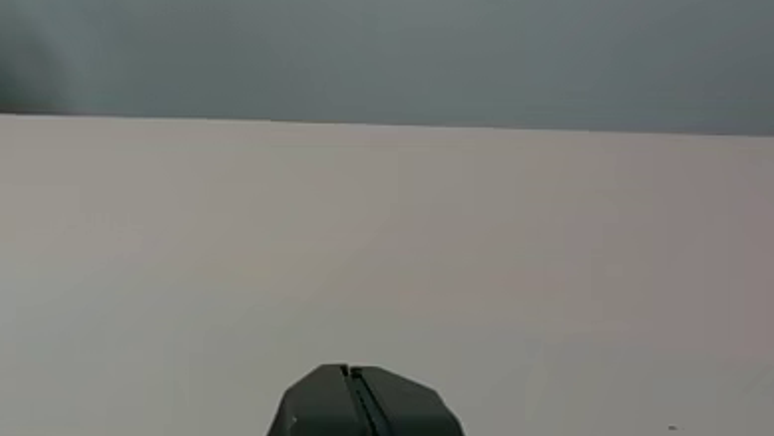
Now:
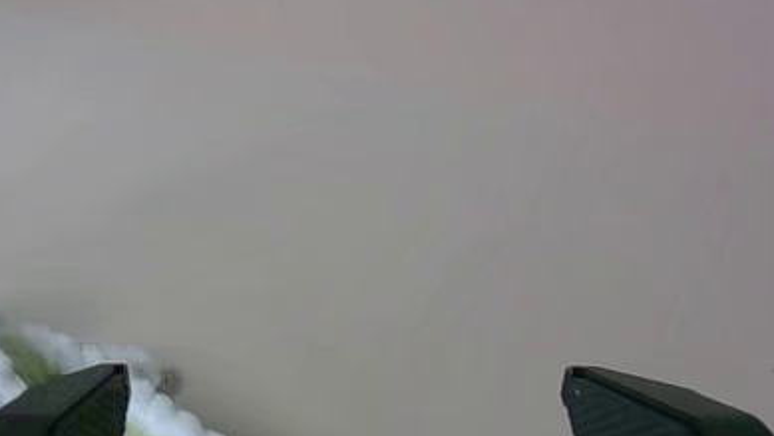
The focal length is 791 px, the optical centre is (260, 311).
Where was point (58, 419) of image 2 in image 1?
on the gripper
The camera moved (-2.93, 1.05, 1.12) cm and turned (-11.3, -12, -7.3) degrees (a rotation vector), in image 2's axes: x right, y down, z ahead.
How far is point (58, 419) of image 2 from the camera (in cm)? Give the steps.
Same point in image 1: it moves with the camera, so can't triangulate
Depth ≈ 7.7 cm
